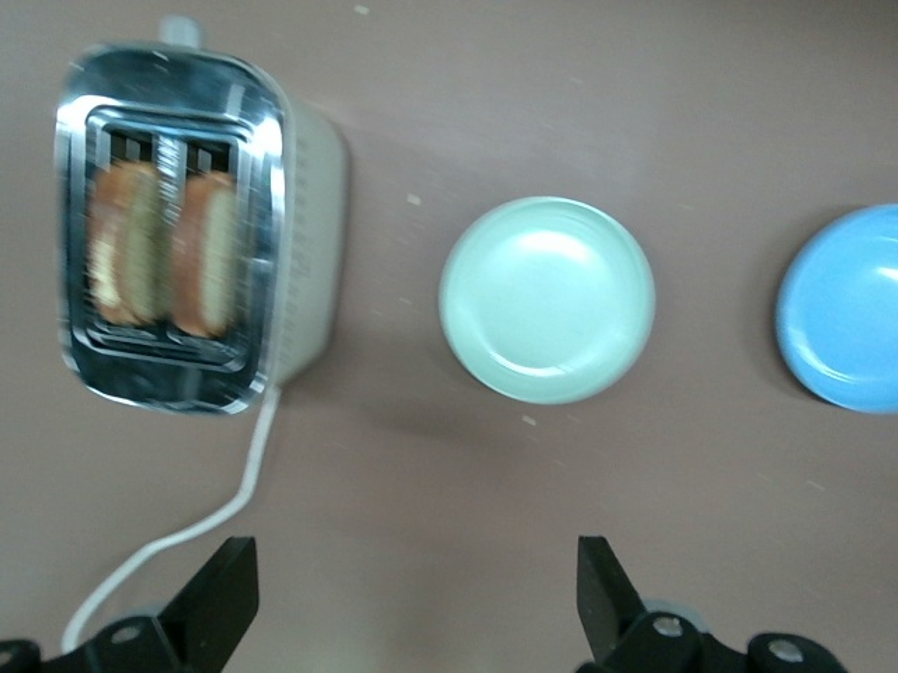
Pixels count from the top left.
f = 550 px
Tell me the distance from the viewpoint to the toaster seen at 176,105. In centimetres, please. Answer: roughly 34.7 centimetres
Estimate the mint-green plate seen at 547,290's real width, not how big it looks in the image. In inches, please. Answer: roughly 8.0 inches
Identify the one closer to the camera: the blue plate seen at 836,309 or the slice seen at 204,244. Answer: the slice
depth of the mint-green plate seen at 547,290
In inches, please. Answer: roughly 21.1 inches
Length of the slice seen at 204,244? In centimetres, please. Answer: roughly 10.1 centimetres
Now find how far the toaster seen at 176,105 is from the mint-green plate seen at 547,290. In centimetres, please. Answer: roughly 34.7 centimetres
